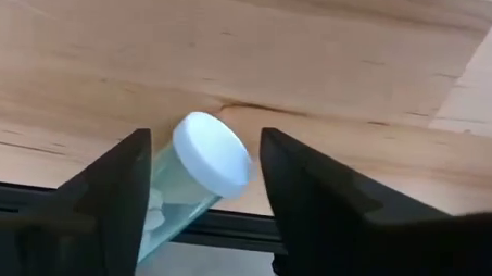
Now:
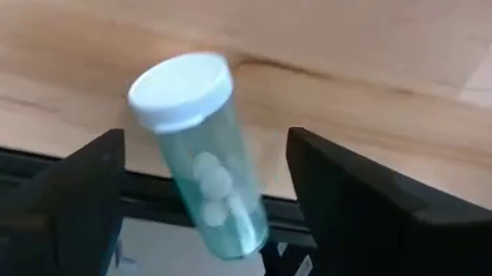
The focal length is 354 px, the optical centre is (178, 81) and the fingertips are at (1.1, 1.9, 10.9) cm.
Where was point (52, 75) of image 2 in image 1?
[57, 124]
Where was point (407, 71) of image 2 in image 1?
[380, 106]
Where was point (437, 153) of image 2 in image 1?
[411, 173]
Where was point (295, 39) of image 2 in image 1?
[273, 84]
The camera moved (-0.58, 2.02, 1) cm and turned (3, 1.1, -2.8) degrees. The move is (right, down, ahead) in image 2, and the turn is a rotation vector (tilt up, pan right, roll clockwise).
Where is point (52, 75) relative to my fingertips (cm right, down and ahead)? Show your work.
Match in image 1: (57, 124)
Lens distortion: small
Corrected for the turn = (57, 124) rotated by (-3, -1.1, 2.8) degrees = (46, 137)
Parallax in y = 137 - 75 = 62 px
Pixels from centre = 137 - 81 = 56 px
Depth = (focal length × move down - pixels from centre × move ahead) / parallax = (354 × 2.02 - 56 × 1) / 62 = (715.08 - 56) / 62 = 659.08 / 62 = 10.6 cm
Right of the camera = (x - centre x) × depth / focal length = (52 - 178) × 10.6 / 354 = -3.8 cm
Down from the camera = (y - centre y) × depth / focal length = (75 - 81) × 10.6 / 354 = -0.2 cm
From the fingertips = (right, down, depth) - fingertips = (-3.8, -0.2, 10.6) - (1.1, 1.9, 10.9) = (-4.9, -2.1, -0.3) cm
Between the fingers? no
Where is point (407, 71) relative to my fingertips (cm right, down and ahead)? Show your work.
Match in image 1: (380, 106)
Lens distortion: small
Corrected for the turn = (380, 106) rotated by (-3, -1.1, 2.8) degrees = (370, 134)
Parallax in y = 134 - 71 = 63 px
Pixels from centre = 134 - 81 = 53 px
Depth = (focal length × move down - pixels from centre × move ahead) / parallax = (354 × 2.02 - 53 × 1) / 63 = (715.08 - 53) / 63 = 662.08 / 63 = 10.5 cm
Right of the camera = (x - centre x) × depth / focal length = (407 - 178) × 10.5 / 354 = 6.8 cm
Down from the camera = (y - centre y) × depth / focal length = (71 - 81) × 10.5 / 354 = -0.3 cm
From the fingertips = (right, down, depth) - fingertips = (6.8, -0.3, 10.5) - (1.1, 1.9, 10.9) = (5.7, -2.2, -0.4) cm
Between the fingers? no
